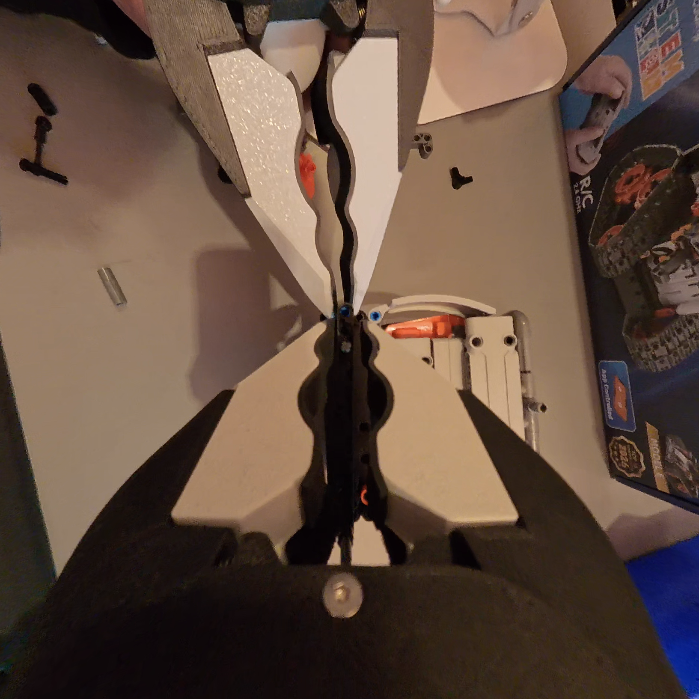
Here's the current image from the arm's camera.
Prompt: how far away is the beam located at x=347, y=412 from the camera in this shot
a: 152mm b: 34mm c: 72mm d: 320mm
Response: a

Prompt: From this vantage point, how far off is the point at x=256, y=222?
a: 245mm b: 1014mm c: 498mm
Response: a

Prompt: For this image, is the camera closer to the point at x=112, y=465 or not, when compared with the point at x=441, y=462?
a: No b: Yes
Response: a

